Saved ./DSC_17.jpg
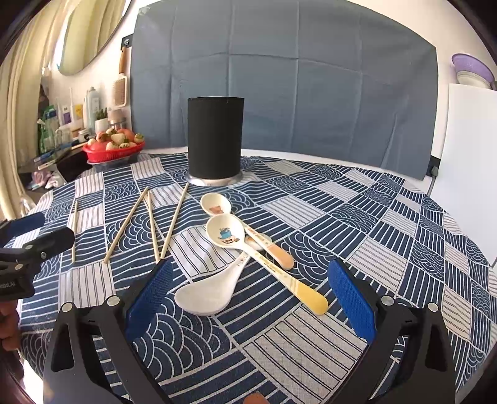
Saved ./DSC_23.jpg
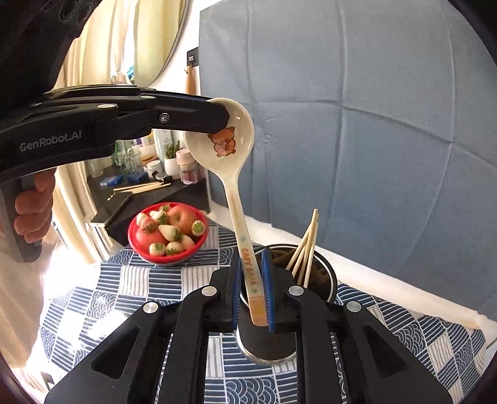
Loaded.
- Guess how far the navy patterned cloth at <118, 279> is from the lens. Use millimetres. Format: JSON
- {"value_mm": 329}
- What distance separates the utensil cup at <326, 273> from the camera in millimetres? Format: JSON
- {"value_mm": 187}
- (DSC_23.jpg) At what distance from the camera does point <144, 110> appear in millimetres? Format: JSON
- {"value_mm": 64}
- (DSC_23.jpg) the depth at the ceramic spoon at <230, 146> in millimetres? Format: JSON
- {"value_mm": 113}
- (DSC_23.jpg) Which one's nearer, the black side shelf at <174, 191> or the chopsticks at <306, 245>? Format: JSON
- {"value": "chopsticks"}
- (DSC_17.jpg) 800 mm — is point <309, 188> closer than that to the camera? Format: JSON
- {"value": true}
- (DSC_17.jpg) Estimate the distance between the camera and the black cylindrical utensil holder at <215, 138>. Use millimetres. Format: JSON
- {"value_mm": 311}
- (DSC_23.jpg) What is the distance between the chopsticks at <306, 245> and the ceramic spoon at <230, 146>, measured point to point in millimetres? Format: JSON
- {"value_mm": 143}
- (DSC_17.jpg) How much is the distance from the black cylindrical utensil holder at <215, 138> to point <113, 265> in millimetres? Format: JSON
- {"value_mm": 250}
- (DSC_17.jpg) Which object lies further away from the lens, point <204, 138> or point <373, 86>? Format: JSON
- {"value": "point <373, 86>"}
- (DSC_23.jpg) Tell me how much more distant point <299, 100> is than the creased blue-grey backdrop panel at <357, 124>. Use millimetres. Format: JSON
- {"value_mm": 48}
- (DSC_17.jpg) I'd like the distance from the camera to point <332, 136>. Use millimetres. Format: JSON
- {"value_mm": 531}
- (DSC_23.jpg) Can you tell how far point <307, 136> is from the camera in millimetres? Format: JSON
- {"value_mm": 330}
